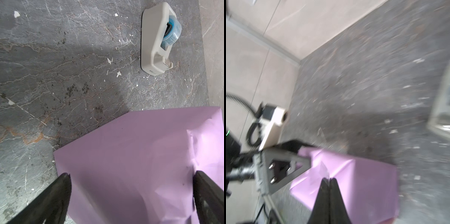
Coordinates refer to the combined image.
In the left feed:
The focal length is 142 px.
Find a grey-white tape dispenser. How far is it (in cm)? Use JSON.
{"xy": [157, 41], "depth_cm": 25.4}
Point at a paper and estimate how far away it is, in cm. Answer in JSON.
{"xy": [137, 147], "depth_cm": 10.1}
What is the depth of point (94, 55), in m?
0.20
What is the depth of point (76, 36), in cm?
17.7
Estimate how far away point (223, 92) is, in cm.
61.3
